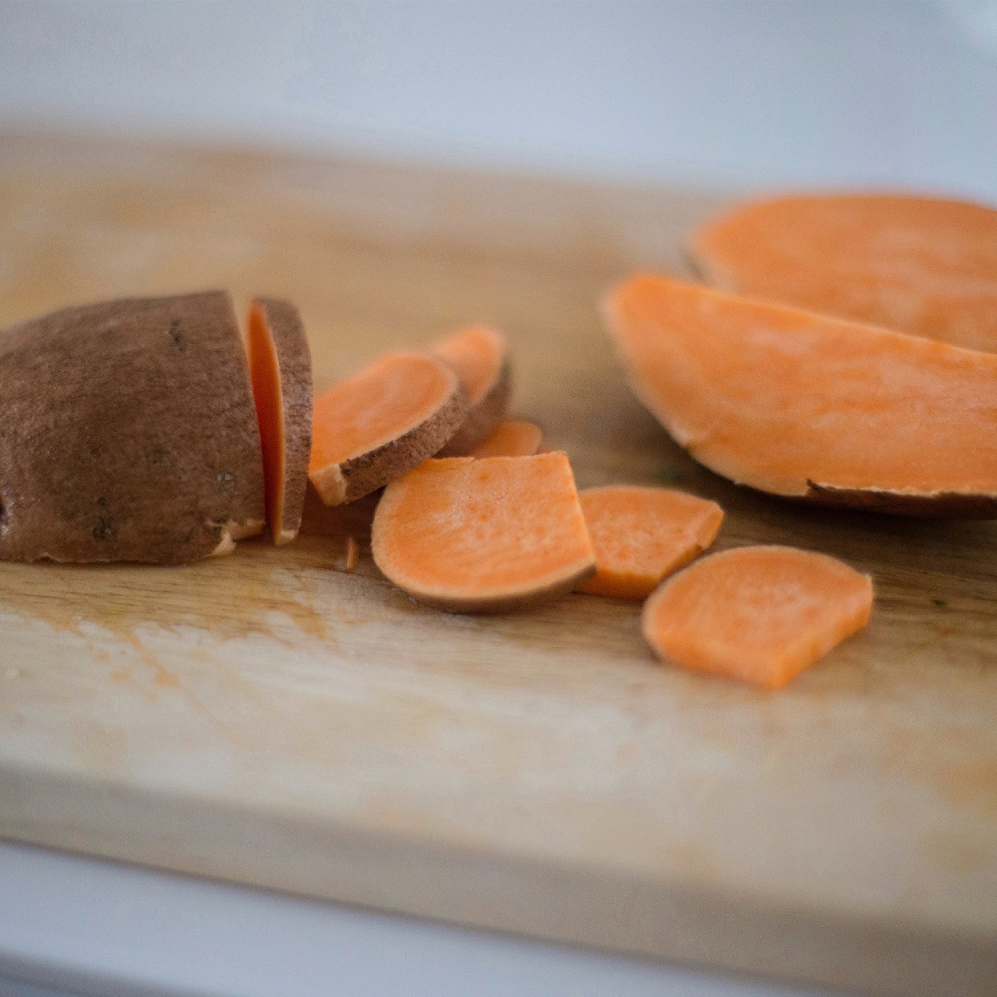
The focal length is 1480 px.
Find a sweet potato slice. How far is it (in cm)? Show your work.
Position in the image: (281, 410)
Edge pixels: (273, 300), (289, 541)
Span in pixels = √((289 − 273)² + (541 − 300)²) = 242 px
Real span ≈ 5.0 cm
Depth = focal length × real span ÷ span in pixels = 1480 × 5.0 ÷ 242 = 30.6 cm
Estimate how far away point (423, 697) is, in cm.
27.4
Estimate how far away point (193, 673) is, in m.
0.278
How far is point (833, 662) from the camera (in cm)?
28.3
